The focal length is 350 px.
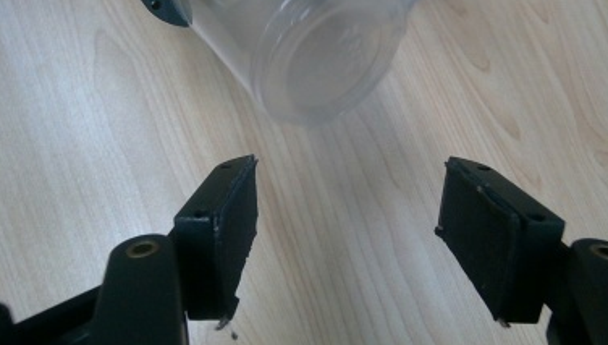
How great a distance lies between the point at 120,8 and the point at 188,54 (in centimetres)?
4.5

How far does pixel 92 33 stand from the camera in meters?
0.198

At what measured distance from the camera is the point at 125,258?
0.064m

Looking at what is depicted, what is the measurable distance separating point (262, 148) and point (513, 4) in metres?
0.207

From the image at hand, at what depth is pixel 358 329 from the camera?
0.203m

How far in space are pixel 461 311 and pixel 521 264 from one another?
16.8cm

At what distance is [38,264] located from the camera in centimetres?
18.3

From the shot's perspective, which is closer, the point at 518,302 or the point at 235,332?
the point at 518,302

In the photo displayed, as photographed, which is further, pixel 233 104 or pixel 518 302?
pixel 233 104

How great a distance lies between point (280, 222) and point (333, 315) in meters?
0.061

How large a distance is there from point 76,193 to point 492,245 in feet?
0.647

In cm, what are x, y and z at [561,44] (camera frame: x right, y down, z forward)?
(18.7, -9.3, 24.6)

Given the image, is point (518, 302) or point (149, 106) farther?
point (149, 106)

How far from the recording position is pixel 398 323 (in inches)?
8.15

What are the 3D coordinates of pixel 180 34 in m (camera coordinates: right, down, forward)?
(-0.072, -0.080, 0.205)

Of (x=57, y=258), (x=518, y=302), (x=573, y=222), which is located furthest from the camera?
(x=573, y=222)

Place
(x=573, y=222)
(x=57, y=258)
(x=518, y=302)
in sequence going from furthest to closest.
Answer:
(x=573, y=222) → (x=57, y=258) → (x=518, y=302)

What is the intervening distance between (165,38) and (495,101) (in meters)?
0.214

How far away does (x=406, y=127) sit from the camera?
221 mm

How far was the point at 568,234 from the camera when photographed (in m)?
0.230

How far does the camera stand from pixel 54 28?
19.5 cm

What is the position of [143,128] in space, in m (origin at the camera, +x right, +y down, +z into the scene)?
(-0.089, -0.024, 0.197)

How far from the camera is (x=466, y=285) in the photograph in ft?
0.707
